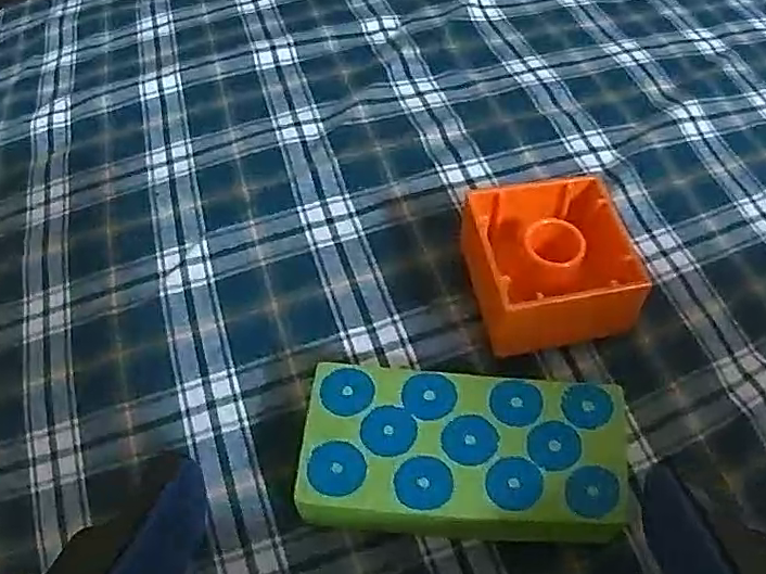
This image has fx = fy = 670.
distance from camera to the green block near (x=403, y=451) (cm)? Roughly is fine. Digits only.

12

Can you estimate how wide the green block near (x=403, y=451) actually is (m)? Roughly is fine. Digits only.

0.03

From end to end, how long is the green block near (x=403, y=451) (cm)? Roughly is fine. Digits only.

6

